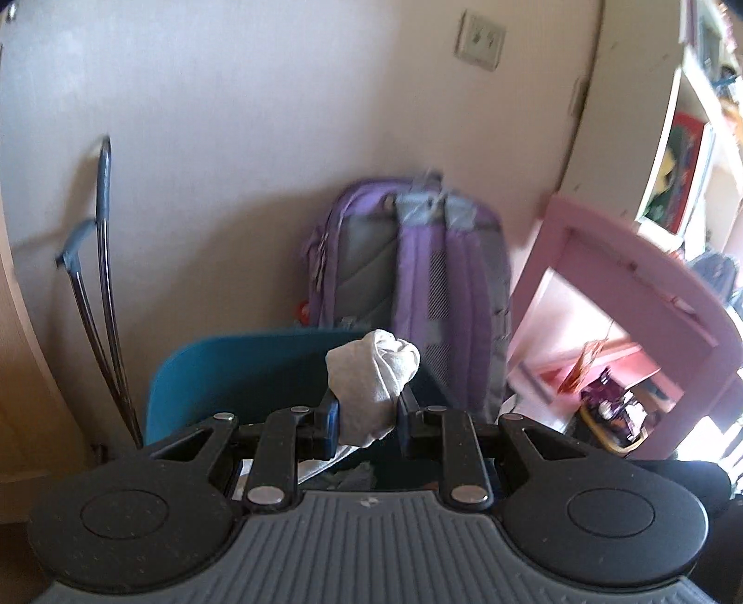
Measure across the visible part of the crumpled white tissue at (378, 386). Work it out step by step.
True span ≈ 3.0 cm
Edges: (334, 395), (409, 381)
Span in pixels = √((409 − 334)² + (395 − 381)²) = 76 px
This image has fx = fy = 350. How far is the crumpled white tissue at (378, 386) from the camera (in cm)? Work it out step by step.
Depth = focal length × true span ÷ span in pixels = 350 × 3.0 ÷ 76 = 13.8 cm
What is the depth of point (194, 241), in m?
0.464
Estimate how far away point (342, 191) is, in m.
0.505
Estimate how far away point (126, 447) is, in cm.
63.6
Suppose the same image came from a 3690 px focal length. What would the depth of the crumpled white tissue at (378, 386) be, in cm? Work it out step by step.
Depth = focal length × true span ÷ span in pixels = 3690 × 3.0 ÷ 76 = 145.7 cm
